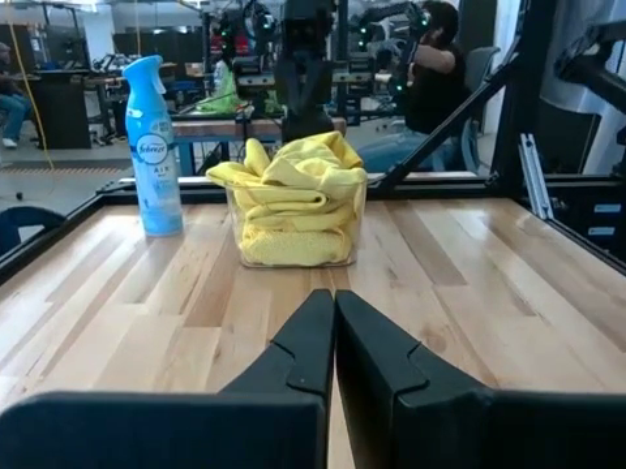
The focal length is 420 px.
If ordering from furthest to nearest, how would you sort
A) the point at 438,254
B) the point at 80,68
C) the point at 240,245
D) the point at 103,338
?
the point at 80,68 > the point at 438,254 > the point at 240,245 > the point at 103,338

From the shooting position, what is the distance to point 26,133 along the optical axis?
15.275 feet

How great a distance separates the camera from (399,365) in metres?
0.07

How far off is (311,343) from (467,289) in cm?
43.3

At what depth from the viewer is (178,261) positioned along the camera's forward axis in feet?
1.77

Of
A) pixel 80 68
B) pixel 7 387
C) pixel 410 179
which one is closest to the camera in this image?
pixel 7 387

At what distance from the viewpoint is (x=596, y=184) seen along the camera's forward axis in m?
0.77

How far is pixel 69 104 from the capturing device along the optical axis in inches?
178.66

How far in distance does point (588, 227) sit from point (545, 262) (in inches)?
13.30

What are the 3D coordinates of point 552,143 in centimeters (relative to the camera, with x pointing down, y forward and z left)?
(-66.6, 315.1, -175.6)

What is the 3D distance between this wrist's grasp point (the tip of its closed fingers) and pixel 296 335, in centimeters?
3.4

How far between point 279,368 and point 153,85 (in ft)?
1.86

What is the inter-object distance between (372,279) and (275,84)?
273 mm

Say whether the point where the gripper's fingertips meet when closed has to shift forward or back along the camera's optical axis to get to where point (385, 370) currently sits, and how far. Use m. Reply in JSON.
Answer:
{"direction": "back", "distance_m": 0.043}

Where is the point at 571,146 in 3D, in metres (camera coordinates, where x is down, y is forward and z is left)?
(-0.605, 2.950, -1.777)

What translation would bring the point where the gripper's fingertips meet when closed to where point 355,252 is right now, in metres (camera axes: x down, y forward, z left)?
(0.003, 0.445, -0.049)

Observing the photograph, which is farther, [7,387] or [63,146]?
[63,146]

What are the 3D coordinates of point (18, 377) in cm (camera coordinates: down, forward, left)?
(12.0, 34.1, 24.6)

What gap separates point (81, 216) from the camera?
676mm

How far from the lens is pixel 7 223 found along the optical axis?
594 millimetres

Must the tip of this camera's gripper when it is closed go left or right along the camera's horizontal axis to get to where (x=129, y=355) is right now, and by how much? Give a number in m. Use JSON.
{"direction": "left", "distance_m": 0.169}

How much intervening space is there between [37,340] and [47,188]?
392.1 cm

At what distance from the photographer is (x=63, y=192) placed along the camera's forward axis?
11.576 ft

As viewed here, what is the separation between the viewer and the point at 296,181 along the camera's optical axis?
1.556 ft

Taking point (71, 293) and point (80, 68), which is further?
point (80, 68)

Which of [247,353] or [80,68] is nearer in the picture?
[247,353]

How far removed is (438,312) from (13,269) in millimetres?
506
